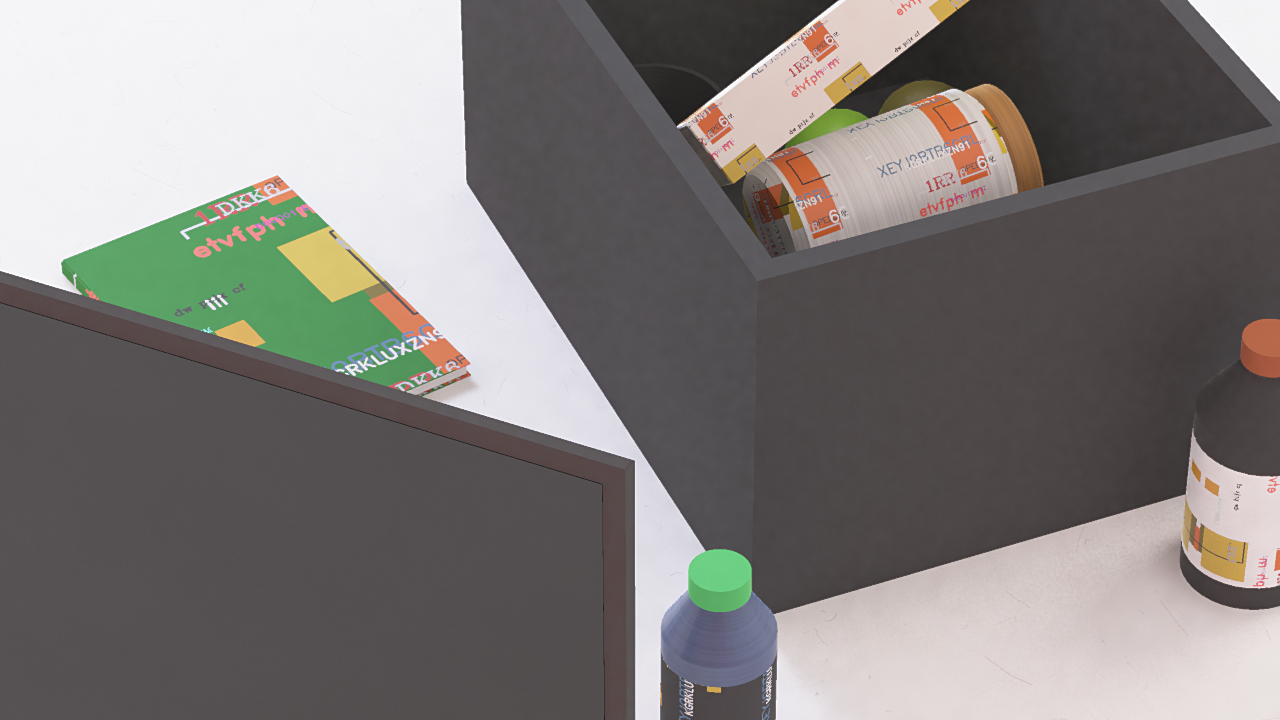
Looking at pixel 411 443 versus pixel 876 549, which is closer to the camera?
pixel 411 443

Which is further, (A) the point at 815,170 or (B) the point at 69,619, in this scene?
(A) the point at 815,170

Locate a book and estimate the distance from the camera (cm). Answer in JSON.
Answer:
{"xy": [271, 288], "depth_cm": 241.7}

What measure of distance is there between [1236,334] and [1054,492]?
4.86 inches

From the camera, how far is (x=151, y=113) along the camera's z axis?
2.56m

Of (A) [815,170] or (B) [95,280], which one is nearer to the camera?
(A) [815,170]

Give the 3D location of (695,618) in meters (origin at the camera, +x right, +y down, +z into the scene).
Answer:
(0.026, 0.122, 2.072)

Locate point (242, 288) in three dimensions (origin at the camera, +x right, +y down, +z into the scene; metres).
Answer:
(-0.219, -0.039, 2.417)

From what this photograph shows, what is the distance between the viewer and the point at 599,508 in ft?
5.16

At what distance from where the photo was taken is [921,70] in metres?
2.58

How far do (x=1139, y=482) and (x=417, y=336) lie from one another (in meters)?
0.40

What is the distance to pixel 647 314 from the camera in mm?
2254

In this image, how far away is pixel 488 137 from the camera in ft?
8.01

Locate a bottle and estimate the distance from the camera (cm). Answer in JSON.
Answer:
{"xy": [718, 645], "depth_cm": 207.0}

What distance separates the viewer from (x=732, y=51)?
2509 mm

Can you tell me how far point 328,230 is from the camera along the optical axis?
96.75 inches

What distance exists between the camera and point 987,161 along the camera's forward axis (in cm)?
224.1

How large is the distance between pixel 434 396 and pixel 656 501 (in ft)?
0.48

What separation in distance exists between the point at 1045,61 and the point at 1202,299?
0.25m
